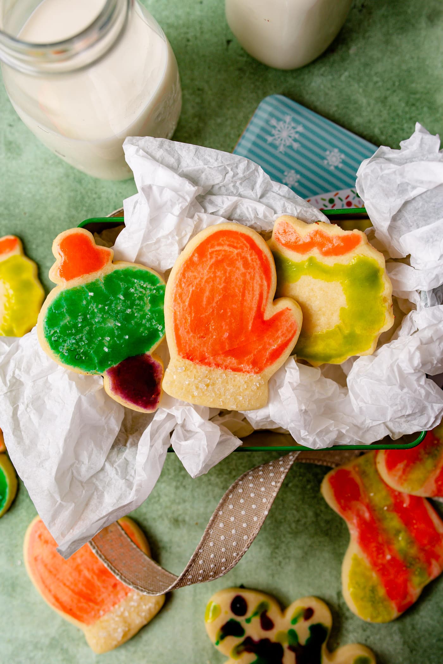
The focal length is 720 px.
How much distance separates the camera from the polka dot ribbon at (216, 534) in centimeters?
About 38.8 centimetres.
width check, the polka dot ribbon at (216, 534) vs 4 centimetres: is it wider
No.
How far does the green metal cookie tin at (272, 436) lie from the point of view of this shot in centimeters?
About 37.2 centimetres.
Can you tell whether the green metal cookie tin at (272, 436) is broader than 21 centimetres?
No.
